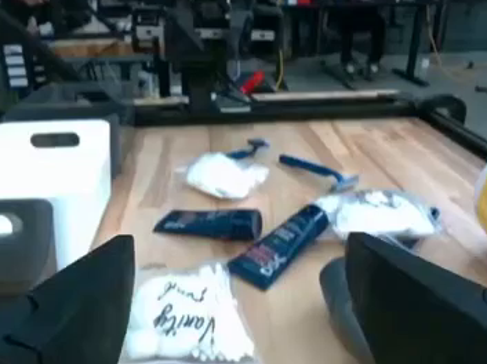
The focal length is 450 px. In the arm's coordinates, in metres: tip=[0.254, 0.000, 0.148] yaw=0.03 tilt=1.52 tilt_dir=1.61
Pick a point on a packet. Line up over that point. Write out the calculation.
Packet: at (181, 316)
Spot straight below the gripper: below the image
Gap right in the image ~ -0.037 m
Gap up in the image ~ 0.138 m
Image right, in the arm's axes = (cos(yaw), sin(yaw)) = (cos(0.03), sin(0.03)) = (1.000, 0.030)
Image up, in the arm's axes = (-sin(yaw), cos(yaw)) = (-0.030, 1.000)
Move = gap right * image right + gap up * image up = -0.037 * (1.000, 0.030) + 0.138 * (-0.030, 1.000) = (-0.041, 0.137) m
Goal = tip + move = (0.254, 0.000) + (-0.041, 0.137) = (0.213, 0.137) m
Length of the move = sqrt((-0.041)**2 + 0.137**2) = 0.143 m
Already lined up (within 0.02 m)? 0.143 >= 0.02, so no
